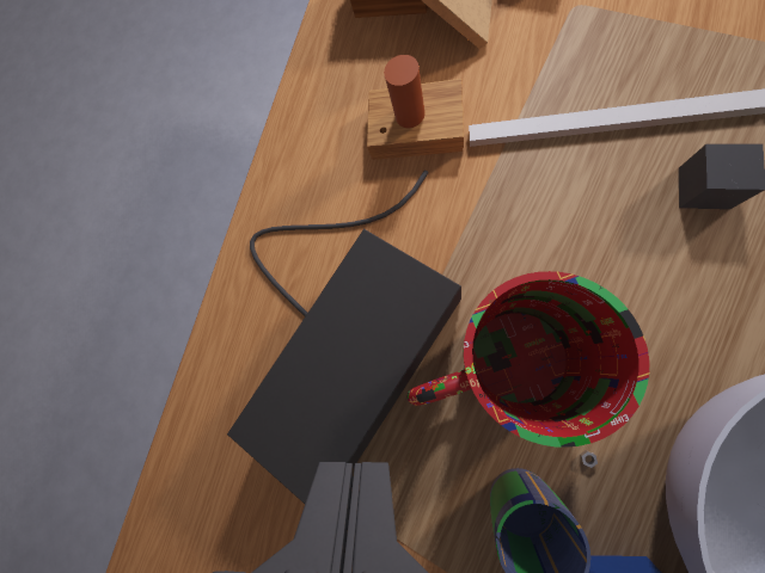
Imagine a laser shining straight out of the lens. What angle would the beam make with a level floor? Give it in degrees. 74
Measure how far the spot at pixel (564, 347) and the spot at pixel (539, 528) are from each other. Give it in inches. 5
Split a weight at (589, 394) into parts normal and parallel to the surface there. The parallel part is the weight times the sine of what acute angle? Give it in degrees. 88
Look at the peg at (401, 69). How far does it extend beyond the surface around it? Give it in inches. 2
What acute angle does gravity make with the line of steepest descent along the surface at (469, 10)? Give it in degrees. 44
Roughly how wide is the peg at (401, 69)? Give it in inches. 1
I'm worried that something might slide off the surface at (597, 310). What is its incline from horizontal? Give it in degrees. 89
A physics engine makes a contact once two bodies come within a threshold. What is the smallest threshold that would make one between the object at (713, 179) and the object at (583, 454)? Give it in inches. 8
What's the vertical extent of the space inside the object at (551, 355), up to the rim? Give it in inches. 4
